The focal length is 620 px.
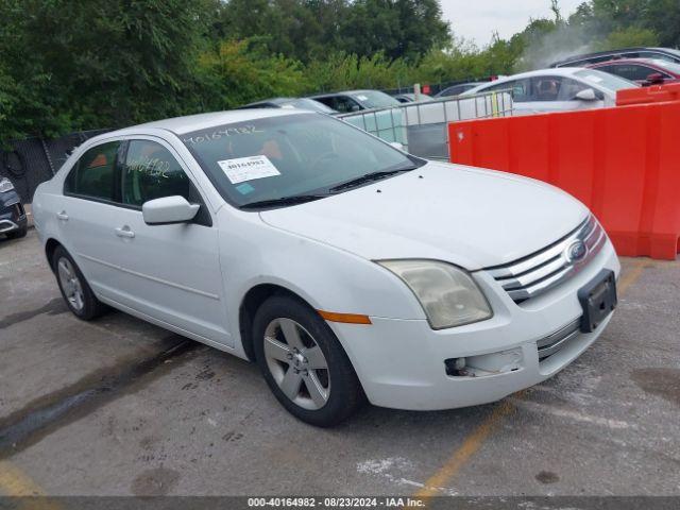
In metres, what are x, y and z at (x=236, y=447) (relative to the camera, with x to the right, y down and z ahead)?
(-0.52, 0.97, 3.12)

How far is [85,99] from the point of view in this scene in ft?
51.7

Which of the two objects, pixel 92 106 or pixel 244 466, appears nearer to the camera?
pixel 244 466

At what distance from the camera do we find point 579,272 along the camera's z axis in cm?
301

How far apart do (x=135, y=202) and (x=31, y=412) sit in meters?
1.44

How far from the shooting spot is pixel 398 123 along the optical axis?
29.3ft

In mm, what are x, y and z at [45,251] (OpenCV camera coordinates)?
(-2581, -33, 5422)

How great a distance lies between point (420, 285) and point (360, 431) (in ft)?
3.00

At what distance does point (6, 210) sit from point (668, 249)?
850cm

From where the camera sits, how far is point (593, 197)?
533cm

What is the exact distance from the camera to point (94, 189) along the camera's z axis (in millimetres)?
4555

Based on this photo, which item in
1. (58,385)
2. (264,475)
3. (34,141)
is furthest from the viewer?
(34,141)

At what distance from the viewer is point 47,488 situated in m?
3.00

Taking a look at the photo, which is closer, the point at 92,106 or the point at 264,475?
the point at 264,475

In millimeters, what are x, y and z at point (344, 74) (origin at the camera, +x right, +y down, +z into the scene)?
(228, -8575, 29484)

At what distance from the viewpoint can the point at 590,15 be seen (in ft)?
186

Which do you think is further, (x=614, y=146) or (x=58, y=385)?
(x=614, y=146)

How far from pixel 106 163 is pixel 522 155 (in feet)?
12.0

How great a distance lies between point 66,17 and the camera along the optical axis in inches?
573

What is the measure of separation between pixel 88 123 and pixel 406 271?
14.9 m

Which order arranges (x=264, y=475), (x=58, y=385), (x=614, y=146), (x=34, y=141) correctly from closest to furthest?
(x=264, y=475), (x=58, y=385), (x=614, y=146), (x=34, y=141)

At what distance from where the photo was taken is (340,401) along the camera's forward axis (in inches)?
116

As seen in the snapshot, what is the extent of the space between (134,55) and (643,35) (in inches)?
1466
